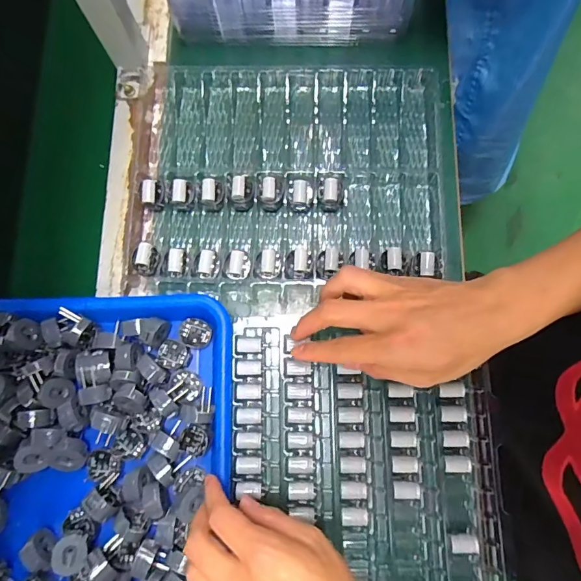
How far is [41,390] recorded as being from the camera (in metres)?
0.349

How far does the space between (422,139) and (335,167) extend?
9.1cm

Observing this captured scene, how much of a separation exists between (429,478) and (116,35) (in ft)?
1.576

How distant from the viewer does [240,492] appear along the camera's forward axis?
338 mm

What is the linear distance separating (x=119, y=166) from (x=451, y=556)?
45.6 centimetres

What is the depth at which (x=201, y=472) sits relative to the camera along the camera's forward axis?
348mm

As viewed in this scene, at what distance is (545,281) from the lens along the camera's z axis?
0.289 m

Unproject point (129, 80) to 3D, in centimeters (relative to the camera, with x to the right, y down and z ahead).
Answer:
(-16.8, -21.8, 43.2)

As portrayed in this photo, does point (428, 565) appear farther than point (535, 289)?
Yes

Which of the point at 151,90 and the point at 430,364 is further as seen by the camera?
the point at 151,90

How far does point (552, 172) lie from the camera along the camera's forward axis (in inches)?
52.29

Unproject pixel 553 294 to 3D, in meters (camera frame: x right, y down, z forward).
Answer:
(0.182, 0.003, 0.288)

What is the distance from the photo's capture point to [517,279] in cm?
29.4

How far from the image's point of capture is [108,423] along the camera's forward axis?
33.0cm

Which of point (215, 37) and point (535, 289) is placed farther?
point (215, 37)

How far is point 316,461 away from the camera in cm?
34.5

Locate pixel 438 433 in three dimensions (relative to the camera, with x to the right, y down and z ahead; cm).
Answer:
(12.3, 11.8, 34.5)

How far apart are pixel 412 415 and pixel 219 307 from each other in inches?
7.32

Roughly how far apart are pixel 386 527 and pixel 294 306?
197mm

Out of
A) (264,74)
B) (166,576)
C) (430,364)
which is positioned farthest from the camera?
(264,74)

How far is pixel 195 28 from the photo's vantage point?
42.3 cm

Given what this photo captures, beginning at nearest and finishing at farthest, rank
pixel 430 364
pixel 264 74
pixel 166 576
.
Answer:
1. pixel 430 364
2. pixel 166 576
3. pixel 264 74

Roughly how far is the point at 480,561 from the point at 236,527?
0.665 feet
